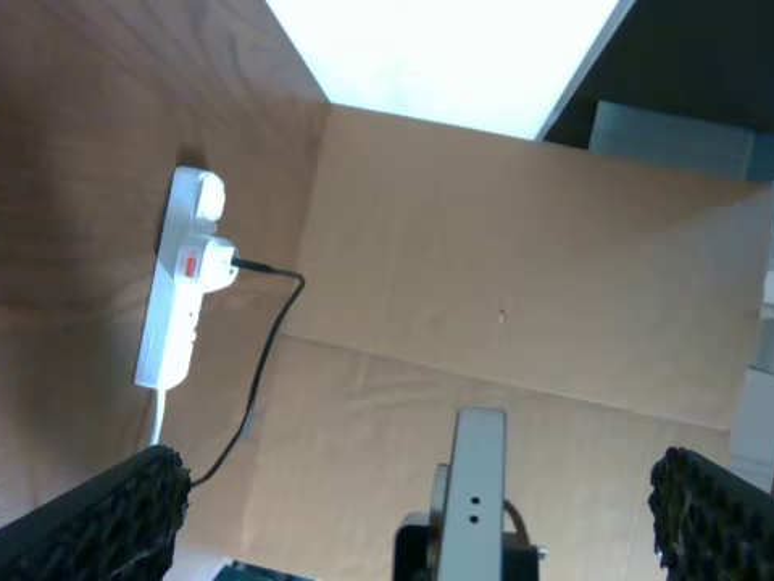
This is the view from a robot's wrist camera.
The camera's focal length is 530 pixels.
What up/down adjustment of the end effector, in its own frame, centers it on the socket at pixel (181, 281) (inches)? For the arm to point straight at the socket at pixel (181, 281), its up/down shift in the gripper's own frame is 4.9 inches down.
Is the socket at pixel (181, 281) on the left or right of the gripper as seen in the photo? Relative to the end effector, the socket at pixel (181, 281) falls on the left.
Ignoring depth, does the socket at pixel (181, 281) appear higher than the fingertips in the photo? Yes.
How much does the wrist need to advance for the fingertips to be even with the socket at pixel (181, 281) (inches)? Along the gripper's pointing direction, the socket at pixel (181, 281) lies ahead of the fingertips by 13.7 inches.
